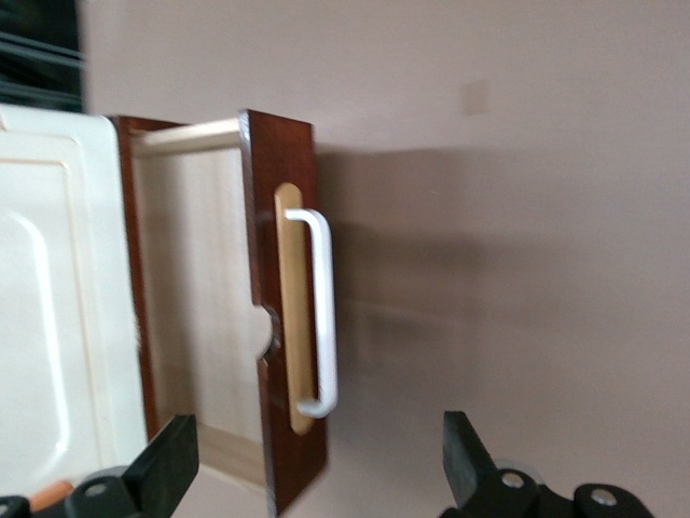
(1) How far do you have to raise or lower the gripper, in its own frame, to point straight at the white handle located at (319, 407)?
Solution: down: 0.096 m
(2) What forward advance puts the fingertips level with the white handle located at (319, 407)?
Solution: 0.172 m
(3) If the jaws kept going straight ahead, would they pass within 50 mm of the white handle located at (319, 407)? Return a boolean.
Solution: false
